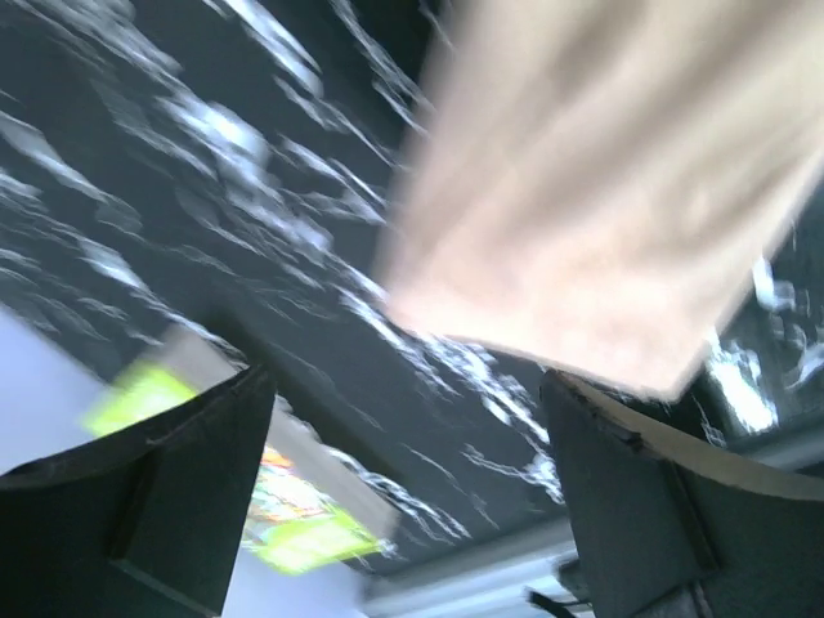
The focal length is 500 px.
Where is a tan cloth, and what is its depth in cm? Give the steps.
Pixel: (622, 151)
Opposite edges: (420, 115), (795, 214)
Size in pixels = √((795 − 420)² + (214 − 115)²) = 388 px
True size ≈ 15.8 cm
Depth = focal length × true size ÷ size in pixels = 500 × 15.8 ÷ 388 = 20.4 cm
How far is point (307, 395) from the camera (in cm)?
32.9
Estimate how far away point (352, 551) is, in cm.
36.6
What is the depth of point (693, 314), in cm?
23.4
